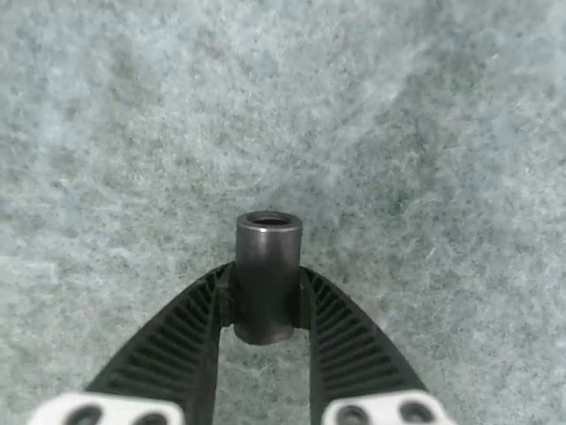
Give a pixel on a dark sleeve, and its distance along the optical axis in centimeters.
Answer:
(267, 266), 11.2 centimeters

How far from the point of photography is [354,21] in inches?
5.15

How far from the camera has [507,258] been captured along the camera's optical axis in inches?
5.64

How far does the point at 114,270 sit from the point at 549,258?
151mm

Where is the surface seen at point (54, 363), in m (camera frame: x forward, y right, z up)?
(0.127, -0.075, -0.048)

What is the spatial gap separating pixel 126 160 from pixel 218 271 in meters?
0.045

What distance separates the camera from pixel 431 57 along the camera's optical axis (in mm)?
134

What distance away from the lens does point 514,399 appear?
0.148m

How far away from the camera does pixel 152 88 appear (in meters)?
0.125

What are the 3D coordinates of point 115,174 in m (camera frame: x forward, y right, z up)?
(0.125, -0.055, 0.012)

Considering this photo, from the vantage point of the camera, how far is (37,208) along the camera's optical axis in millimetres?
123

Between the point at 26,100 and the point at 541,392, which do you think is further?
the point at 541,392

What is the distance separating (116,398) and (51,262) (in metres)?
0.069

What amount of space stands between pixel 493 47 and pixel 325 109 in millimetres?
62

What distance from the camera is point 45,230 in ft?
0.405

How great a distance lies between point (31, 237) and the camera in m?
0.123
